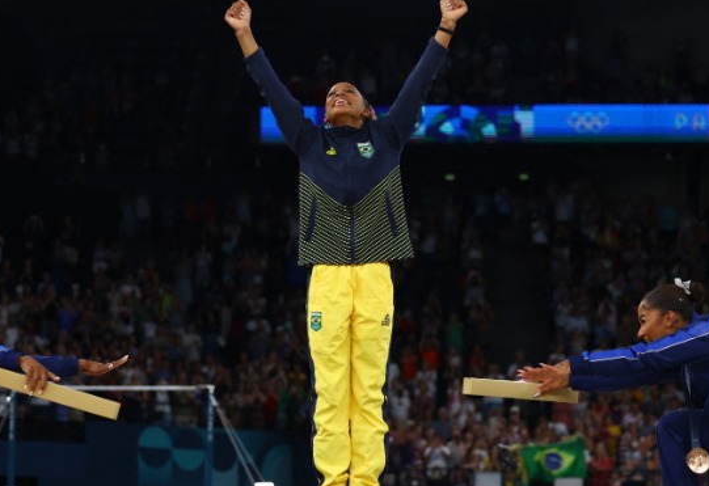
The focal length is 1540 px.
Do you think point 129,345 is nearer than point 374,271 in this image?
No

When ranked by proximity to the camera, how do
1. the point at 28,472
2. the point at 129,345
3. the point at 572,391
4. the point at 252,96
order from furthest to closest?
1. the point at 252,96
2. the point at 129,345
3. the point at 28,472
4. the point at 572,391

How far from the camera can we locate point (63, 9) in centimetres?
3312

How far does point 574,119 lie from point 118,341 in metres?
9.24

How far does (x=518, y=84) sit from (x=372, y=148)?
69.5 feet

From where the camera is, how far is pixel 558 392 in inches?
294

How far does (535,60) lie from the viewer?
31194mm

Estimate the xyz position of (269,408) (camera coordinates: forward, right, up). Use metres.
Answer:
(22.17, -1.22, -2.37)

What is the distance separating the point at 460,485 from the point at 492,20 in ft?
50.3

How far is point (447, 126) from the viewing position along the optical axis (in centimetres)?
2760

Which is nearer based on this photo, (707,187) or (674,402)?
(674,402)

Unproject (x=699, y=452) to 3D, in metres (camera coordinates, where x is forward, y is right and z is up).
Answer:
(7.74, 1.73, -1.05)

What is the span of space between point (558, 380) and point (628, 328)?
44.3 feet

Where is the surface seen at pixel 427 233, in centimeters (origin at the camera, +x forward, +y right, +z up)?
(2845, 135, 17)

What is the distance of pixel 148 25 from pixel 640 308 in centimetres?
2618

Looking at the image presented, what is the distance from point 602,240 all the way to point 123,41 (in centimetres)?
1129

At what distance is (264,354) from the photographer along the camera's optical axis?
24823 millimetres

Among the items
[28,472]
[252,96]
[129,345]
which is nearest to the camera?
[28,472]

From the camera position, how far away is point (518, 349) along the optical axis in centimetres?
2719

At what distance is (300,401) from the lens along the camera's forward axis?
73.5 feet

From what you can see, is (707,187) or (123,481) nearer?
(123,481)

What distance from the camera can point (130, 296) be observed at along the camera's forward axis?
2530 cm

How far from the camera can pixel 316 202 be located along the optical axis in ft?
26.9
